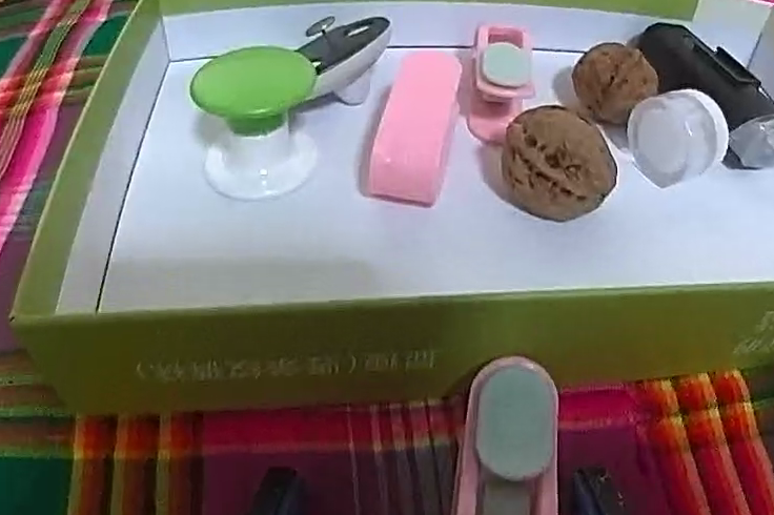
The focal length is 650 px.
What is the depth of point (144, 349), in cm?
11.0
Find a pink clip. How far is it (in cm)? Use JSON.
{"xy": [415, 131], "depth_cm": 16.0}
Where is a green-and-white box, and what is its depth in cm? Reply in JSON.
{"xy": [328, 316], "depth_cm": 11.0}
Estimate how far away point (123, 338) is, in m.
0.107
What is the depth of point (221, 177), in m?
0.172
